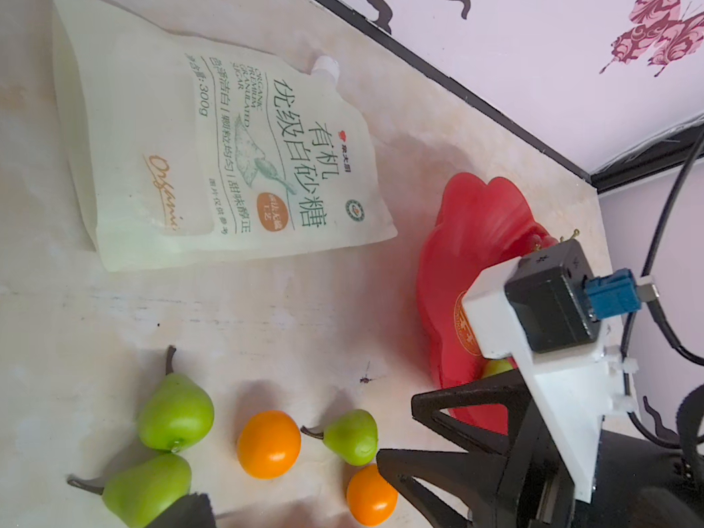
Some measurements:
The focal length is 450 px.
Q1. Suppose a sheet of paper hides the photo's right half. Would most of the white pouch be hidden?
a. no b. yes
A1. a. no

Q2. If I push the white pouch from its left side, will it move away from the centre or toward the centre of the photo?
a. away from the centre b. toward the centre
A2. b. toward the centre

Q3. Someone facing the camera is told to glance toward the fruit bowl @ <487, 230>. With 12 o'clock straight ahead, should they glance nearer 9 o'clock or 3 o'clock?
a. 9 o'clock b. 3 o'clock
A3. a. 9 o'clock

